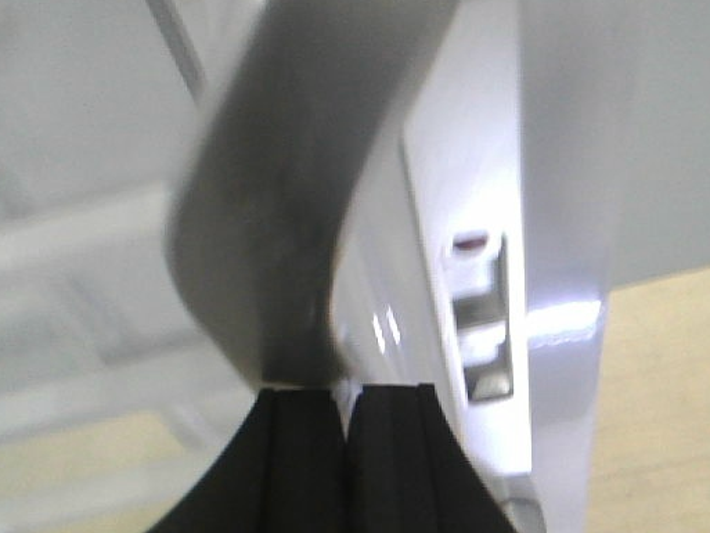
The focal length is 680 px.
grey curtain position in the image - Not in frame
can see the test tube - No
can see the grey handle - Yes
